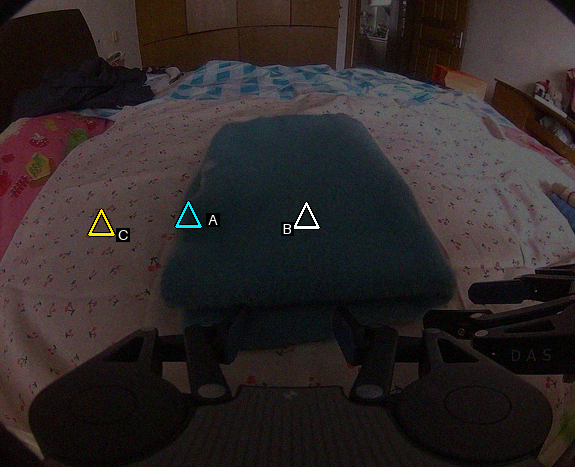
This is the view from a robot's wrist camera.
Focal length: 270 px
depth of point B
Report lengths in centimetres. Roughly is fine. 18 cm.
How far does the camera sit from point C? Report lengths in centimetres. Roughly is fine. 27 cm.
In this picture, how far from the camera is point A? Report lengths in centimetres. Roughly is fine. 19 cm.
